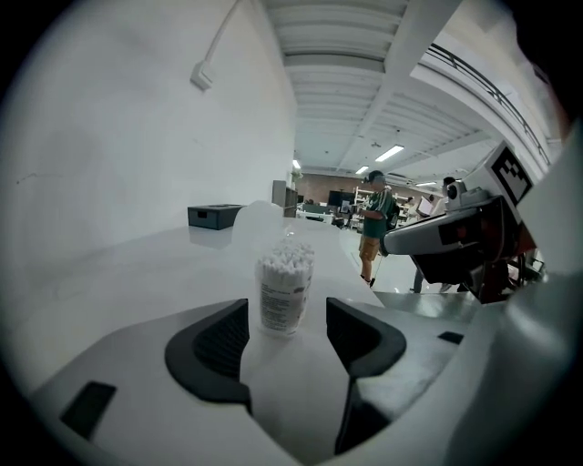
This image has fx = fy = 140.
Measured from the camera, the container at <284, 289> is 9.0 centimetres away.
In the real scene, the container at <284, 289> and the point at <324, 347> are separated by 6.9 centimetres, point to point.
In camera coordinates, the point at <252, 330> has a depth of 10.9 centimetres.
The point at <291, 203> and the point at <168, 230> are 151.1 centimetres apart.
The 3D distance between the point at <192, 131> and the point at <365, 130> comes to 308.5 centimetres.
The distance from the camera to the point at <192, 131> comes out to 36.1 centimetres.
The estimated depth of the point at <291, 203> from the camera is 176.2 centimetres.
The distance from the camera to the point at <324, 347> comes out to 9.7 centimetres.
